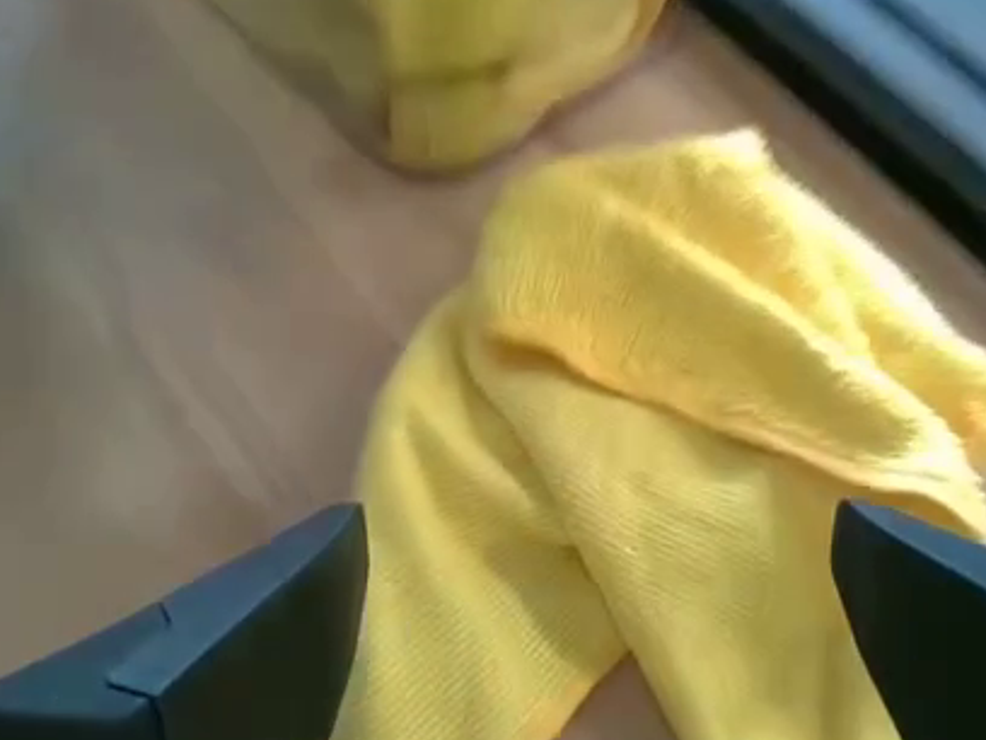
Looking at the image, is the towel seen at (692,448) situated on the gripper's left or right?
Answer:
Right
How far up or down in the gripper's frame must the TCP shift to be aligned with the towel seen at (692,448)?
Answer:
3.1 cm down
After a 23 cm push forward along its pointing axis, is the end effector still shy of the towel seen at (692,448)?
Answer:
Nope
